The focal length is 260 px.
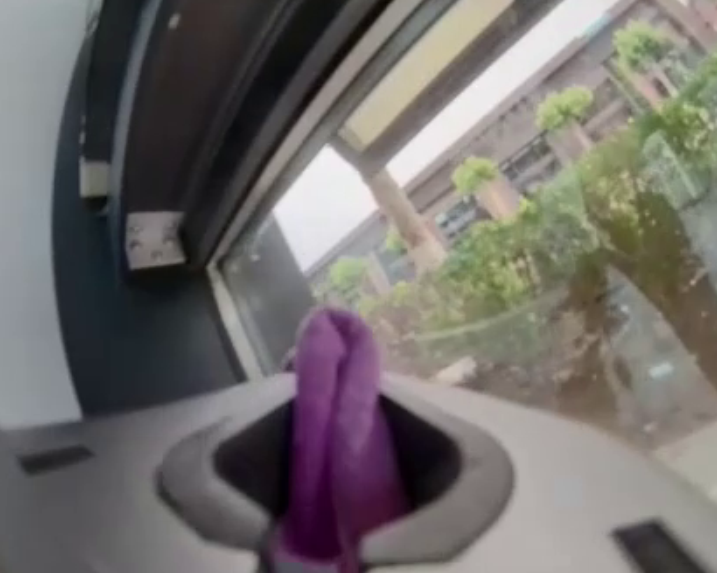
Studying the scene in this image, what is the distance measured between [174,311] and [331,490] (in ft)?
0.53

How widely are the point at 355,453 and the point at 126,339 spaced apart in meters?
0.16

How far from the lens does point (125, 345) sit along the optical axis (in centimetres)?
13.5

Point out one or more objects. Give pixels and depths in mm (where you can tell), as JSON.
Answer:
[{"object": "cloth", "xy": [338, 437], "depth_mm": 82}, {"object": "glass", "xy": [611, 227]}]

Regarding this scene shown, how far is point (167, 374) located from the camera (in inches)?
5.93

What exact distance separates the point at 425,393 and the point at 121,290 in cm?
19.5

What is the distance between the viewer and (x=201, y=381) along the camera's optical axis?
16.6 centimetres

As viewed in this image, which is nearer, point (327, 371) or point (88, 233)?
point (327, 371)

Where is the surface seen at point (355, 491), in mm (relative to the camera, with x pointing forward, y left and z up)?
(74, 0, -65)

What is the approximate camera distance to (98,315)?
127 mm

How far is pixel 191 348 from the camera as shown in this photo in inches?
6.63

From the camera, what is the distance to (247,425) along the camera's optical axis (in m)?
0.07

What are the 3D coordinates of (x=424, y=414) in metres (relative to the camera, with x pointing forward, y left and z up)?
(0.075, -0.020, -0.038)

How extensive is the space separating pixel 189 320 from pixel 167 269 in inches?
1.68

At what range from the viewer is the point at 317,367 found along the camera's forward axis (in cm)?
9.1

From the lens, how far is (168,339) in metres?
0.16
